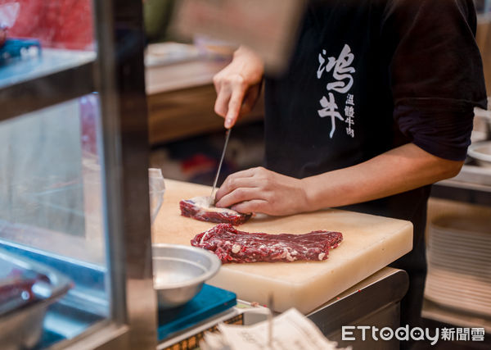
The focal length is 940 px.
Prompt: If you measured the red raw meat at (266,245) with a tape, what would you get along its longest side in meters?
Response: About 0.22 m

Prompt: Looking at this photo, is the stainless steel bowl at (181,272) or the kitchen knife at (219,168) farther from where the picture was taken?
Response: The kitchen knife

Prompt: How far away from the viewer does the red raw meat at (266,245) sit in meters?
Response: About 1.39 m

